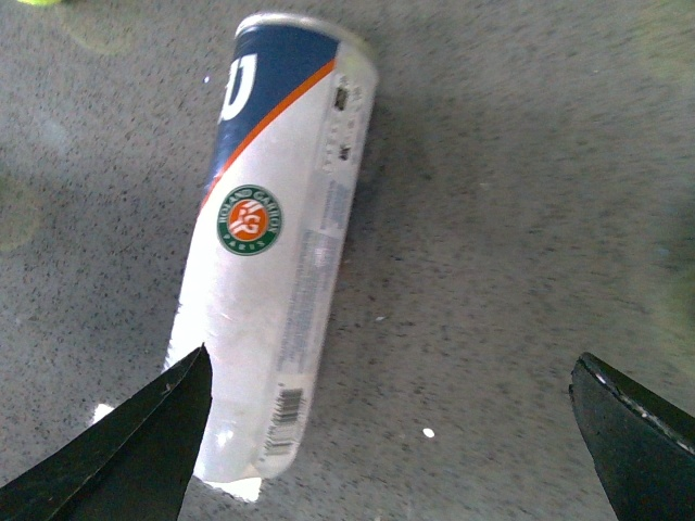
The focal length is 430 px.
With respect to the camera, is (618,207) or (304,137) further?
(618,207)

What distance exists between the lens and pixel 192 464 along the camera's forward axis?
0.09 meters

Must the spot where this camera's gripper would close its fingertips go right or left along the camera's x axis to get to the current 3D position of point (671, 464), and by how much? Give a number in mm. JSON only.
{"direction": "right", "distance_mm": 47}

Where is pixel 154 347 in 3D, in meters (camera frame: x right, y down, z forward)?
(-0.124, 0.053, 0.277)

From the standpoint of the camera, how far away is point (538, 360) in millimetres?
211

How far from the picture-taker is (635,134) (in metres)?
0.21

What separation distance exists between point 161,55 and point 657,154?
312mm

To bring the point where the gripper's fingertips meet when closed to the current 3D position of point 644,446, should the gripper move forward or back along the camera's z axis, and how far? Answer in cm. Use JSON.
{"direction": "back", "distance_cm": 2.3}

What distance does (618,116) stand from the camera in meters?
0.21

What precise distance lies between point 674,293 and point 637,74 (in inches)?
4.31

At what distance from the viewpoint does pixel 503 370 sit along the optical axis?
21.5 cm

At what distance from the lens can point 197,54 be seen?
0.29m

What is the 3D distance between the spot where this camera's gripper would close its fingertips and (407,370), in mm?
135

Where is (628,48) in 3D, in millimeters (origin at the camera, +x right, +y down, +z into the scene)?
(141, -110, 216)

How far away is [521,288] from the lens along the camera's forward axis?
0.711ft

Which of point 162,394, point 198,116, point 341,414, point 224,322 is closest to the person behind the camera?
point 162,394

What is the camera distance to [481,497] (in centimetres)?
21.2

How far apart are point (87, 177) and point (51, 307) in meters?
0.10

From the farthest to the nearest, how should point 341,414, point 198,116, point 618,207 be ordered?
point 198,116 → point 341,414 → point 618,207

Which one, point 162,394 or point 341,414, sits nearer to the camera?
point 162,394

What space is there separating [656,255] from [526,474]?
0.12m

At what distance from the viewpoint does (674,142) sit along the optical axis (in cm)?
20.5

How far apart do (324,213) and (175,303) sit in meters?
0.14

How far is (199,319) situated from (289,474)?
0.371ft

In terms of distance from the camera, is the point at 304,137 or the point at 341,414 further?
the point at 341,414

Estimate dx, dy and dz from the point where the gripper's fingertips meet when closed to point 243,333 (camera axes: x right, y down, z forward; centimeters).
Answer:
(-5.2, 0.6, 8.4)

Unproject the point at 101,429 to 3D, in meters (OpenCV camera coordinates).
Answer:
(-0.041, 0.027, 0.072)
